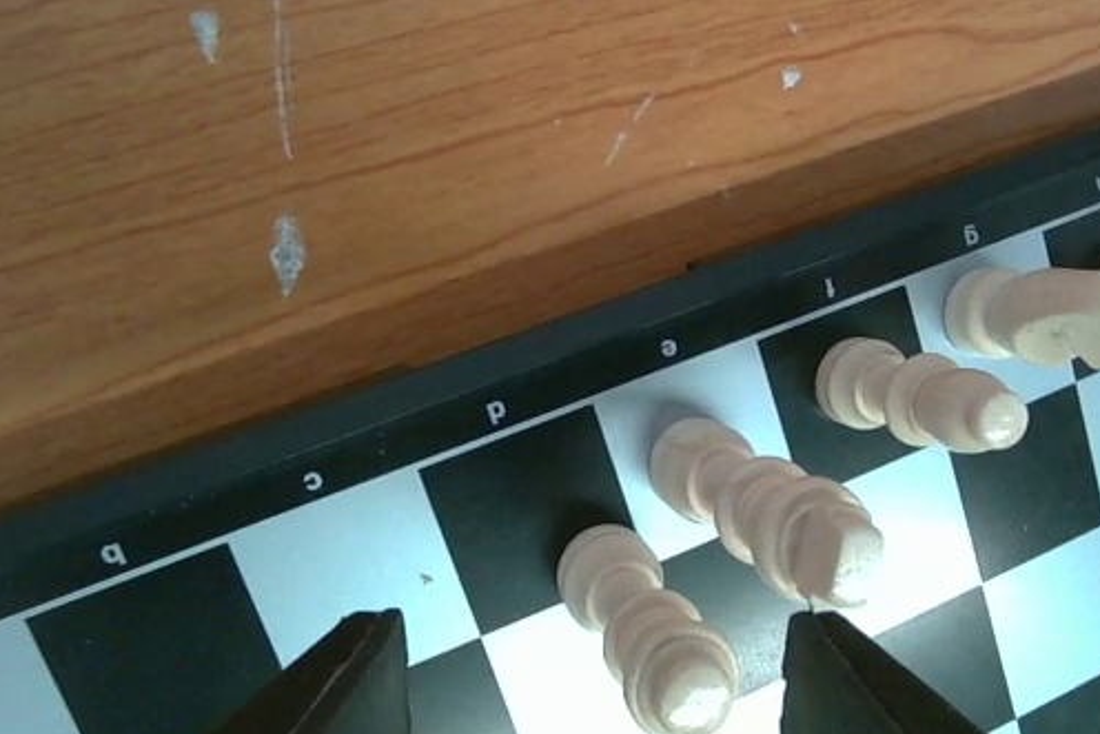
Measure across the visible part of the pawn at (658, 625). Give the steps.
True size: about 1.4 cm
Edges: (607, 656), (692, 605)
Size in the image = sqrt((692 - 607)^2 + (656 - 605)^2) = 99 px
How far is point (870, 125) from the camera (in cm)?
17.4
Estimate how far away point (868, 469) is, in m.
0.163
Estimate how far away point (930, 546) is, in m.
0.168
